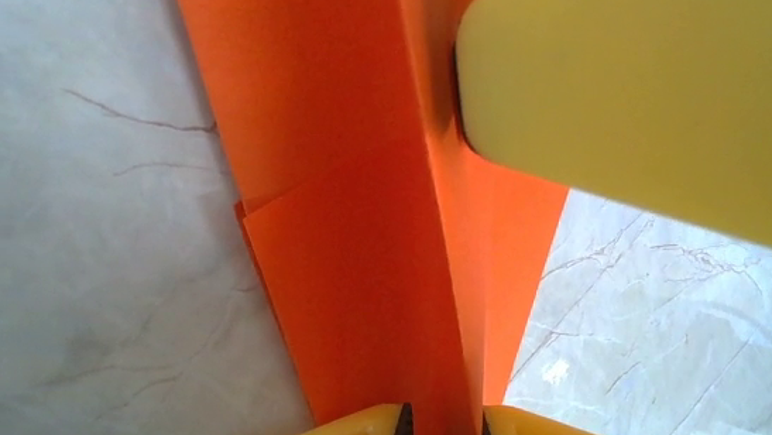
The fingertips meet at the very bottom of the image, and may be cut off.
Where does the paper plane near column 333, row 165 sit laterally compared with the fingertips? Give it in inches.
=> left 0.6
